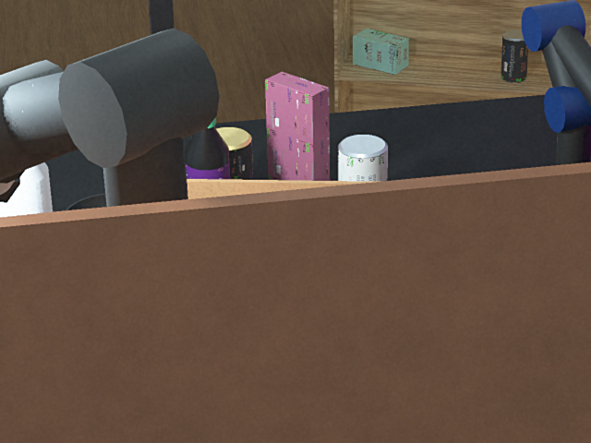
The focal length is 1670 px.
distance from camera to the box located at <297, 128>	2.52m
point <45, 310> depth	1.56m
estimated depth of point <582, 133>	2.43m
